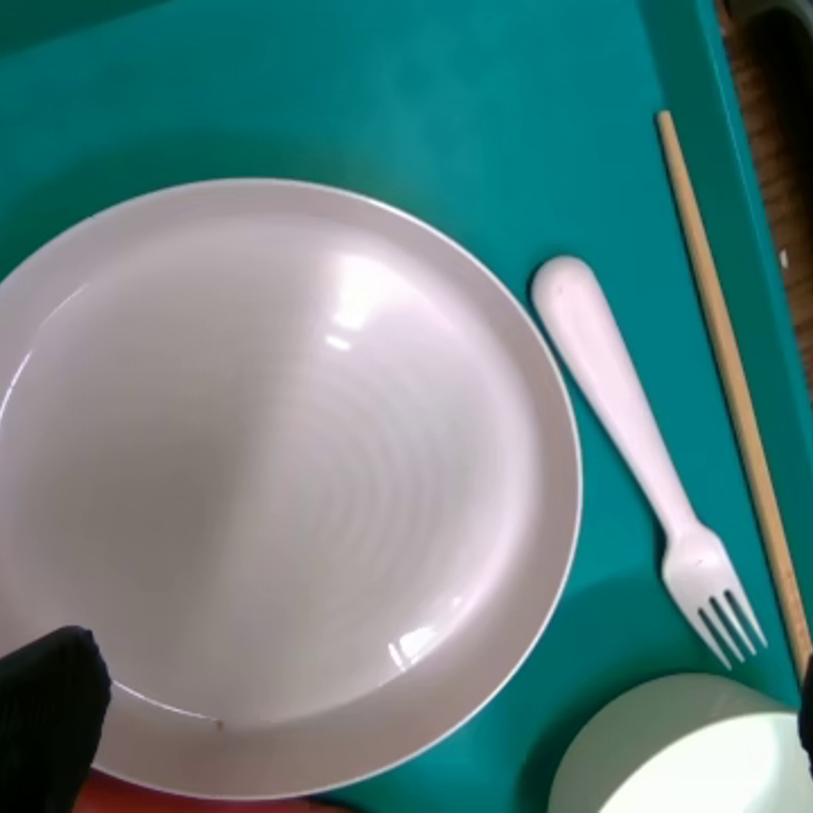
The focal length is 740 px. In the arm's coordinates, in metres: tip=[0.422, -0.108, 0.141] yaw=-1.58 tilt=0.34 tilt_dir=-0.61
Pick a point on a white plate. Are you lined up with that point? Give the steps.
White plate: at (251, 441)
Where the gripper would land: (364, 439)
Offset right in the image ≈ -0.034 m
Offset up in the image ≈ 0.001 m
Image right, in the arm's axes = (cos(yaw), sin(yaw)) = (cos(-1.58), sin(-1.58)) = (-0.009, -1.000)
Image up, in the arm's axes = (-sin(yaw), cos(yaw)) = (1.000, -0.009)
Move = offset right · image right + offset up · image up = -0.034 · (-0.009, -1.000) + 0.001 · (1.000, -0.009) = (0.001, 0.034) m
Target = tip + move = (0.422, -0.108) + (0.001, 0.034) = (0.423, -0.074) m
Distance to move = √(0.001² + 0.034²) = 0.034 m
Lined up (within 0.02 m)? 0.034 ≥ 0.02, so no
